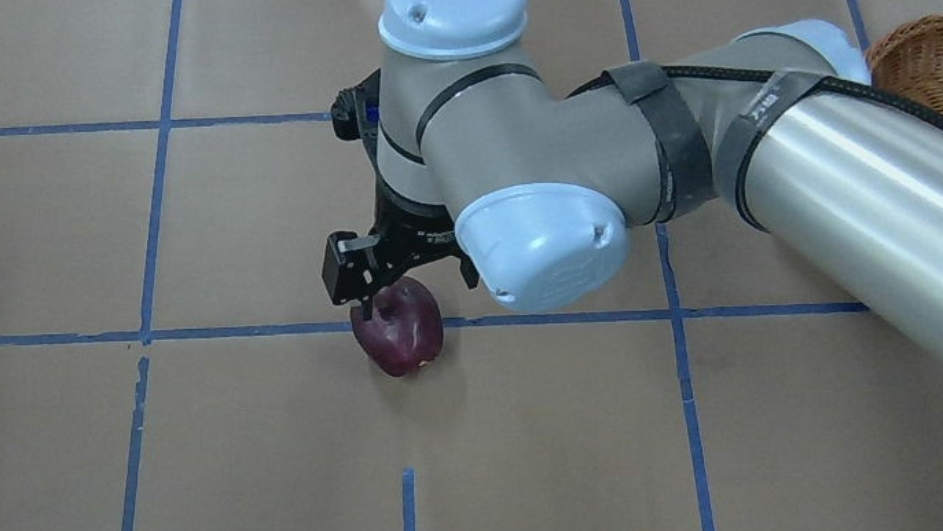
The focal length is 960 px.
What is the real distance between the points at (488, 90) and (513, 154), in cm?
4.1
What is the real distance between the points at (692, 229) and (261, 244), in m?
0.410
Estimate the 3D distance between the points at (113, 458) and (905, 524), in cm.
66.9
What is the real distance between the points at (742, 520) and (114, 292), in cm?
59.8
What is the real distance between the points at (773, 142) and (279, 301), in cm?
54.1
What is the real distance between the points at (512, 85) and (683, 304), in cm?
45.2
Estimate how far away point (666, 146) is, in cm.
47.2
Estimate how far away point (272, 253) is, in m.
0.921
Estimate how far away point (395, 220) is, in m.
0.641
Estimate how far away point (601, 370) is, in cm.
85.7
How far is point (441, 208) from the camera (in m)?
0.628
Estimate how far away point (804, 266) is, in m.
0.884
